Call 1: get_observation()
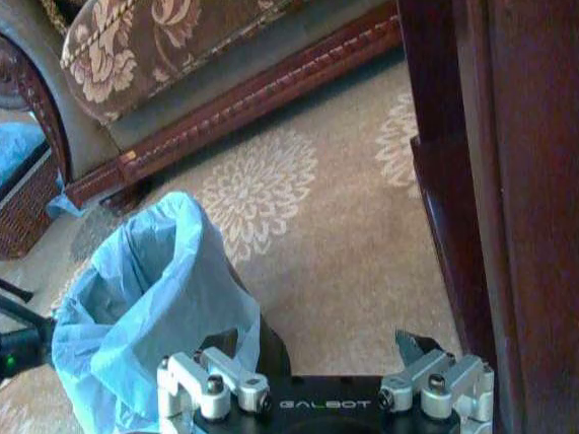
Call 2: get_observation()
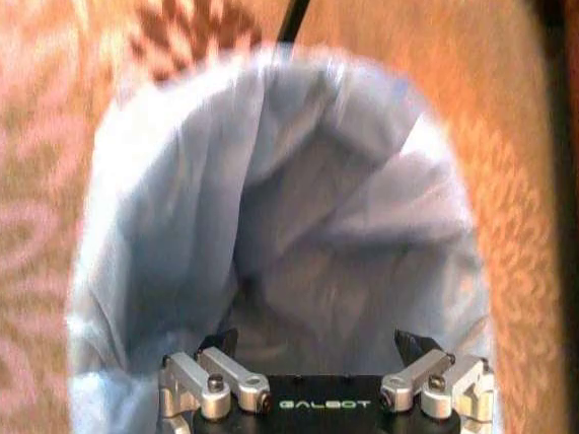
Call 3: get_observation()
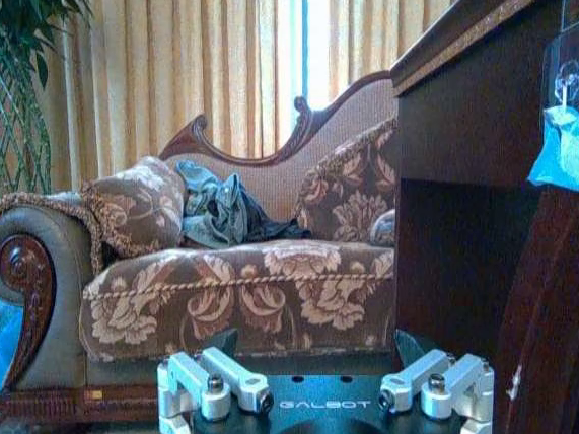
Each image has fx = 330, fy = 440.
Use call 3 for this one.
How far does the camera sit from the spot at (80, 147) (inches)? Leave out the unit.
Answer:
92.0
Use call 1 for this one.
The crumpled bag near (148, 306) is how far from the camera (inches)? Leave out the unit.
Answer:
13.8
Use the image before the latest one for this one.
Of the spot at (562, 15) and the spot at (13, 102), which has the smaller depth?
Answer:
spot at (13, 102)
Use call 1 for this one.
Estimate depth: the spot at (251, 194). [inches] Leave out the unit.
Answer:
36.1
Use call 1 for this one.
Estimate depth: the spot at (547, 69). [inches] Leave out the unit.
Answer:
7.0
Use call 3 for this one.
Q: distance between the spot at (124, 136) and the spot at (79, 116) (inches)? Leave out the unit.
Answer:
12.8
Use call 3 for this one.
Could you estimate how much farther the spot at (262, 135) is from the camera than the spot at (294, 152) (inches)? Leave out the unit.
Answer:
19.3
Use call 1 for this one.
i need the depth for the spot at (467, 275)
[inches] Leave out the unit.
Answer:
16.9
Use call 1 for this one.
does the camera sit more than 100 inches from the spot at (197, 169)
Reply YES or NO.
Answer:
NO
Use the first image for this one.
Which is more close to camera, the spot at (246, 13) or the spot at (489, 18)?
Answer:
spot at (489, 18)
